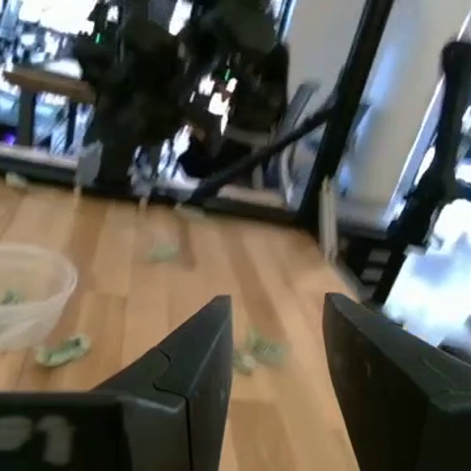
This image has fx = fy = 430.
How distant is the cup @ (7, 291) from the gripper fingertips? Approximately 37.0 cm
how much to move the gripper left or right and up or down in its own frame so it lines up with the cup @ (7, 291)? Left: 23.4 cm, then down: 12.4 cm
